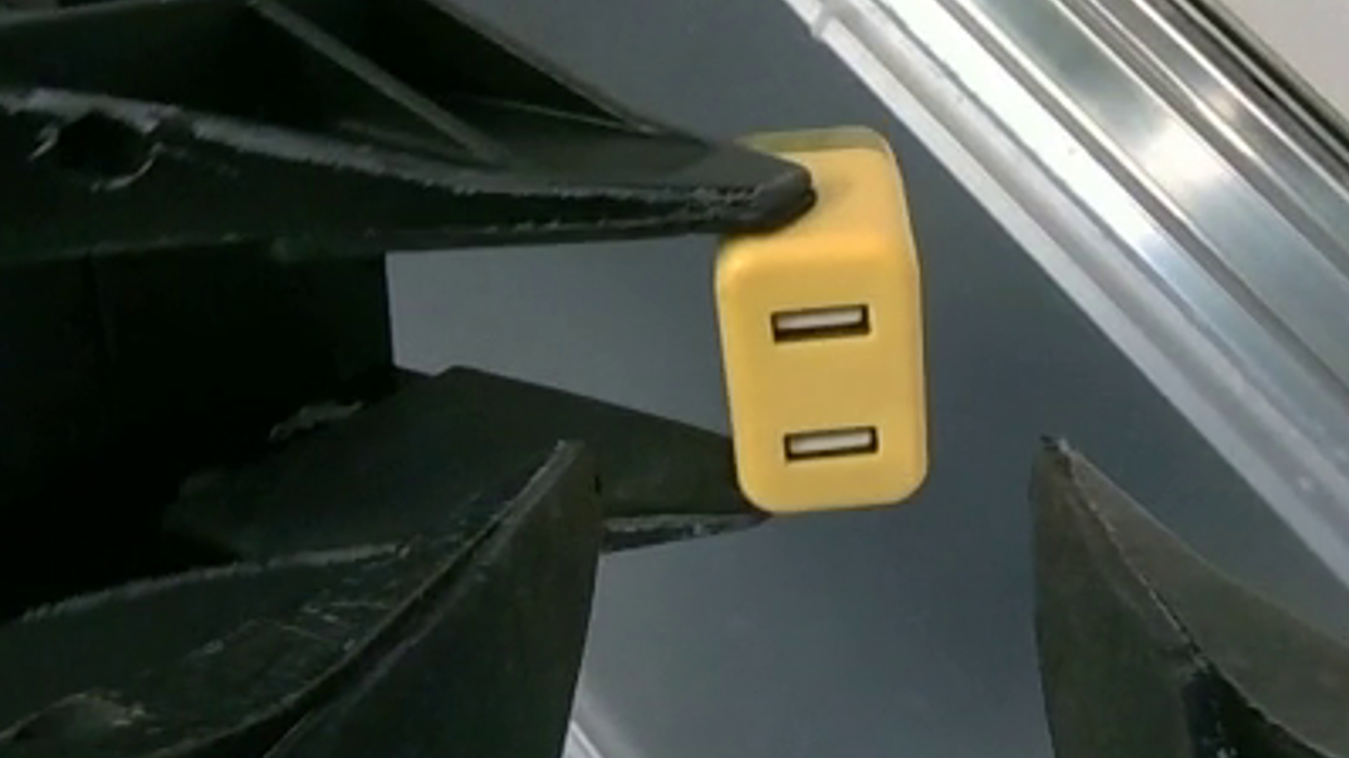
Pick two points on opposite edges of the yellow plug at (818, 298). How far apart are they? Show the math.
True size ≈ 5.4 cm
Endpoints: (803, 132), (837, 507)
Size in pixels = √((837 - 803)² + (507 - 132)²) = 377 px
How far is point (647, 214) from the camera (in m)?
0.162
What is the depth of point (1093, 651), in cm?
10.2
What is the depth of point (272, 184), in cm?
15.0
